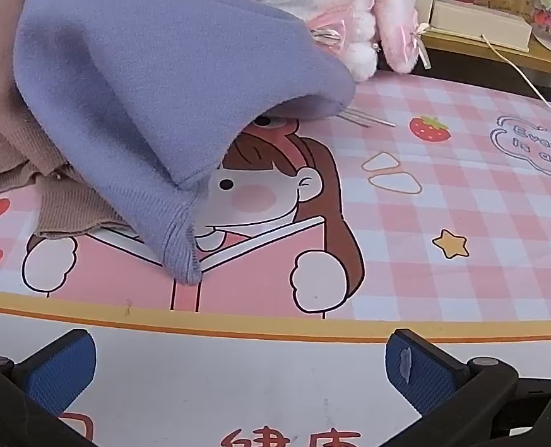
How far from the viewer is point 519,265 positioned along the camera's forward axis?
28.9 cm

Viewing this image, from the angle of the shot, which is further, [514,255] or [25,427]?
[514,255]

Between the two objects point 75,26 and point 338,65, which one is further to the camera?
point 338,65

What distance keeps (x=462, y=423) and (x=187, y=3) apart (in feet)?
0.91

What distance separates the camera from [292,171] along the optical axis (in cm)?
34.1

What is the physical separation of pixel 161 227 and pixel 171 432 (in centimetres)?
11.3

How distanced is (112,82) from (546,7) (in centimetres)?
50.1

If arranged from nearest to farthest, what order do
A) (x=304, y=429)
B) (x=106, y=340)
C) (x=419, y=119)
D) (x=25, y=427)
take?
(x=25, y=427)
(x=304, y=429)
(x=106, y=340)
(x=419, y=119)

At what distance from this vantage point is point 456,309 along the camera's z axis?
0.26m

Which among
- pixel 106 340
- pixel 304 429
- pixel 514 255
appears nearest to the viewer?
pixel 304 429

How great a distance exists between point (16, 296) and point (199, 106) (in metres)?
0.15

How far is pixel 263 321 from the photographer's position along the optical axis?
0.811 feet

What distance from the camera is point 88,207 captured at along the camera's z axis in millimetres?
288

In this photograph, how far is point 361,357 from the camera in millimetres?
235

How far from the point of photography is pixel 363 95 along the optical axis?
1.415 feet

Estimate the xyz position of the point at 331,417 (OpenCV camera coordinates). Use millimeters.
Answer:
(28, 92, 210)

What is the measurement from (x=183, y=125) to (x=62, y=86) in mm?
94

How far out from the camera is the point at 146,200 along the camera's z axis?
262 millimetres

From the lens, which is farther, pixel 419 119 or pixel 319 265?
pixel 419 119

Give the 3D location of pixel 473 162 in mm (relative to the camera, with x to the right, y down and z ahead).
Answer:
(167, -51, 368)

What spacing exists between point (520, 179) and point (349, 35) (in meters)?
0.20

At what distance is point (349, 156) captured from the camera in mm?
359

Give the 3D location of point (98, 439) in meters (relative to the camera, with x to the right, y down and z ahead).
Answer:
(-0.080, 0.100, 0.190)
